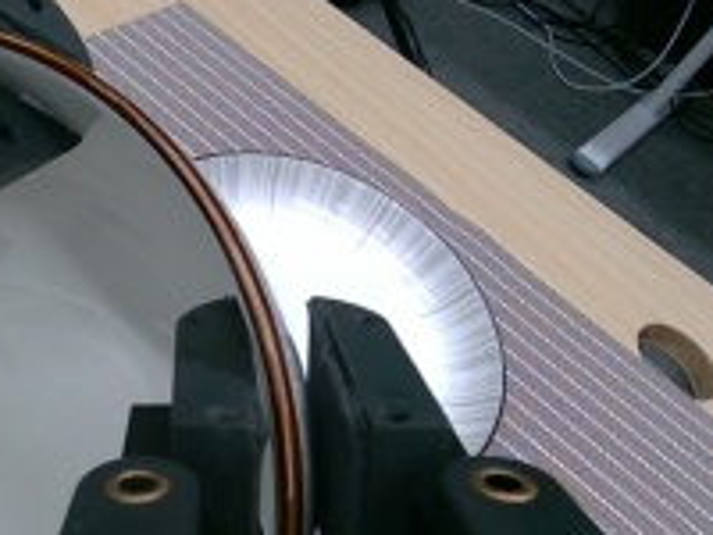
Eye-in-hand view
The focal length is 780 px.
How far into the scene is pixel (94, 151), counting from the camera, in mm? ~98 millimetres
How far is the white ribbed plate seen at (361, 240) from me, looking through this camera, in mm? ~396 millimetres
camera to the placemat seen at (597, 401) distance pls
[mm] ~415 millimetres
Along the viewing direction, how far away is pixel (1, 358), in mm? ~125 millimetres
